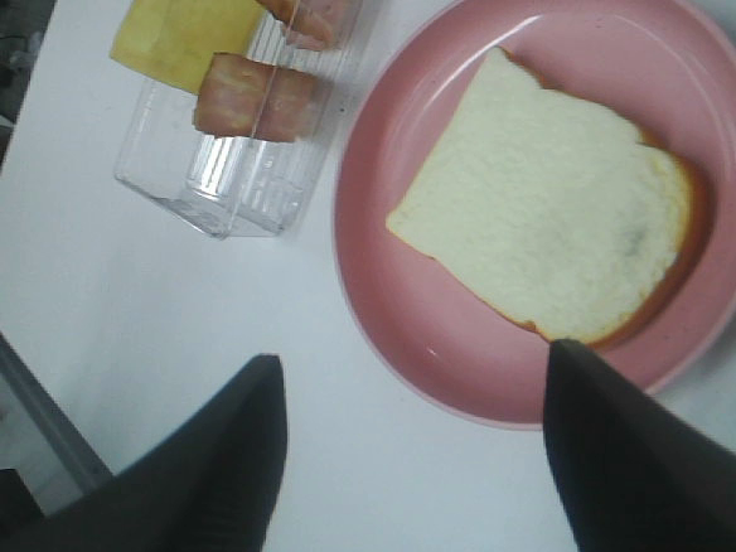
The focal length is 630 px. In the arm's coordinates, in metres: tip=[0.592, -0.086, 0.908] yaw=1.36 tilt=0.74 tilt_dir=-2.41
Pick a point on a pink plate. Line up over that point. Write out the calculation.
Pink plate: pixel (609, 34)
Going straight down, the gripper lands at: (632, 324)
Gap right in the image ≈ -0.016 m
Gap up in the image ≈ 0.126 m
Image right, in the arm's axes = (cos(yaw), sin(yaw)) = (cos(1.36), sin(1.36)) = (0.209, 0.978)
Image up, in the arm's axes = (-sin(yaw), cos(yaw)) = (-0.978, 0.209)
Move = gap right × image right + gap up × image up = -0.016 × (0.209, 0.978) + 0.126 × (-0.978, 0.209) = (-0.127, 0.011) m
Goal = tip + move = (0.592, -0.086) + (-0.127, 0.011) = (0.465, -0.075) m
Distance to move = √((-0.127)² + 0.011²) = 0.127 m
Lined up already (within 0.02 m)? 0.127 ≥ 0.02, so no
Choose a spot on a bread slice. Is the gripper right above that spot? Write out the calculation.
Bread slice: pixel (542, 198)
Going straight down, the gripper lands at: (632, 324)
Gap right in the image ≈ -0.038 m
Gap up in the image ≈ 0.052 m
Image right, in the arm's axes = (cos(yaw), sin(yaw)) = (cos(1.36), sin(1.36)) = (0.209, 0.978)
Image up, in the arm's axes = (-sin(yaw), cos(yaw)) = (-0.978, 0.209)
Move = gap right × image right + gap up × image up = -0.038 × (0.209, 0.978) + 0.052 × (-0.978, 0.209) = (-0.059, -0.026) m
Goal = tip + move = (0.592, -0.086) + (-0.059, -0.026) = (0.533, -0.112) m
Distance to move = √((-0.059)² + (-0.026)²) = 0.064 m
Lined up (within 0.02 m)? 0.064 ≥ 0.02, so no
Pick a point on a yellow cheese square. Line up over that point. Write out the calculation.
Yellow cheese square: pixel (192, 13)
Going straight down, the gripper lands at: (632, 324)
Gap right in the image ≈ -0.295 m
Gap up in the image ≈ 0.192 m
Image right, in the arm's axes = (cos(yaw), sin(yaw)) = (cos(1.36), sin(1.36)) = (0.209, 0.978)
Image up, in the arm's axes = (-sin(yaw), cos(yaw)) = (-0.978, 0.209)
Move = gap right × image right + gap up × image up = -0.295 × (0.209, 0.978) + 0.192 × (-0.978, 0.209) = (-0.249, -0.248) m
Goal = tip + move = (0.592, -0.086) + (-0.249, -0.248) = (0.343, -0.334) m
Distance to move = √((-0.249)² + (-0.248)²) = 0.351 m
Lined up already (within 0.02 m)? 0.351 ≥ 0.02, so no
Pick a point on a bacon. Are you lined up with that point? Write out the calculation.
Bacon: pixel (236, 81)
Going straight down, the gripper lands at: (632, 324)
Gap right in the image ≈ -0.195 m
Gap up in the image ≈ 0.119 m
Image right, in the arm's axes = (cos(yaw), sin(yaw)) = (cos(1.36), sin(1.36)) = (0.209, 0.978)
Image up, in the arm's axes = (-sin(yaw), cos(yaw)) = (-0.978, 0.209)
Move = gap right × image right + gap up × image up = -0.195 × (0.209, 0.978) + 0.119 × (-0.978, 0.209) = (-0.157, -0.166) m
Goal = tip + move = (0.592, -0.086) + (-0.157, -0.166) = (0.435, -0.252) m
Distance to move = √((-0.157)² + (-0.166)²) = 0.228 m
Lined up (within 0.02 m)? 0.228 ≥ 0.02, so no
